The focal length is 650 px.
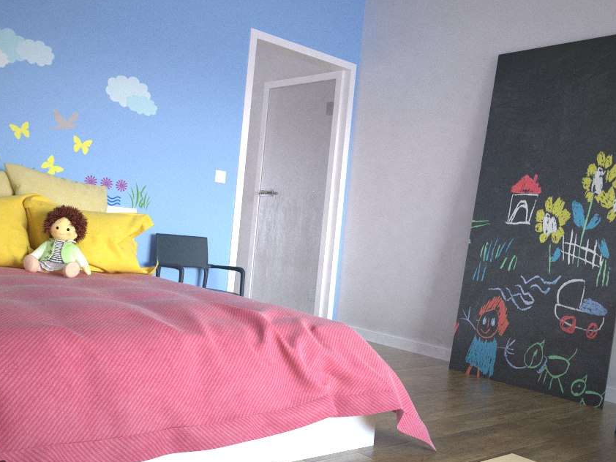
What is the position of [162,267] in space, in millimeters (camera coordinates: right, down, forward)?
(-935, 237, 4127)

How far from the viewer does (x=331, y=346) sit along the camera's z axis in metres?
2.16

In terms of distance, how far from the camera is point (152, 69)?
158 inches

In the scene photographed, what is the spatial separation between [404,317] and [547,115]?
1.67m

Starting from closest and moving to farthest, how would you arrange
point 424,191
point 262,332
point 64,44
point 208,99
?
point 262,332 < point 64,44 < point 208,99 < point 424,191

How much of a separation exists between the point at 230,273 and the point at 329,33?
199 centimetres

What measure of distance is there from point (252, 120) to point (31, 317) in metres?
4.67

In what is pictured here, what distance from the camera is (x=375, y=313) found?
15.9 ft

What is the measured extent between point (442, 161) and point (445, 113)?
0.34 meters

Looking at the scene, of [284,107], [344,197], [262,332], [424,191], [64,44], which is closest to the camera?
[262,332]

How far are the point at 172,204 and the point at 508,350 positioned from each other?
225 cm

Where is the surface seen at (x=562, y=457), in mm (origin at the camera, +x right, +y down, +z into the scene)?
(959, 853, 2434)

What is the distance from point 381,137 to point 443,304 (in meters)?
1.37

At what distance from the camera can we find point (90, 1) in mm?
3734

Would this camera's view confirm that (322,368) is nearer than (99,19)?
Yes

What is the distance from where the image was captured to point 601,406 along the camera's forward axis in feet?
10.9

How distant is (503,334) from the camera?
12.5 ft

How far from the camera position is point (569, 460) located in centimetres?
240

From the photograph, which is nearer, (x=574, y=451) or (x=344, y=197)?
(x=574, y=451)

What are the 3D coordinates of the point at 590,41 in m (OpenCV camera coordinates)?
(1.60, -1.08, 3.75)

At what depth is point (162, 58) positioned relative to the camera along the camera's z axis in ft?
13.3

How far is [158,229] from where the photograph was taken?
4.09 metres

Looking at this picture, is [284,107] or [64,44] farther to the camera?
[284,107]
